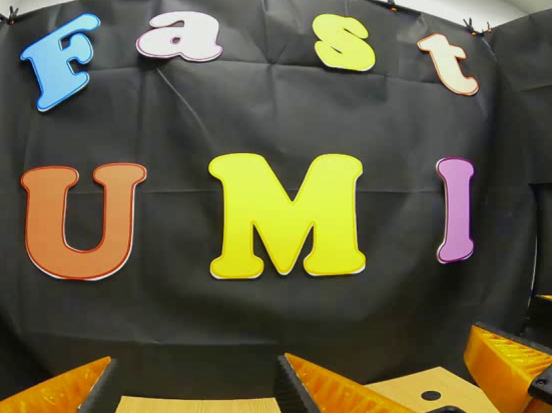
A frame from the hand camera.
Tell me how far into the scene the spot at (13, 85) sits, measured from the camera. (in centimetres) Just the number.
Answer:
59
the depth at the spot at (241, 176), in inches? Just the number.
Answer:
27
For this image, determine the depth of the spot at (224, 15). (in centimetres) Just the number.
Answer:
76
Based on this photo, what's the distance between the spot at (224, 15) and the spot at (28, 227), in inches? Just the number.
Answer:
33
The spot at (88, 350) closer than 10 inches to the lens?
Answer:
no
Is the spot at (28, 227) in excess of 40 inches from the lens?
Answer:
no
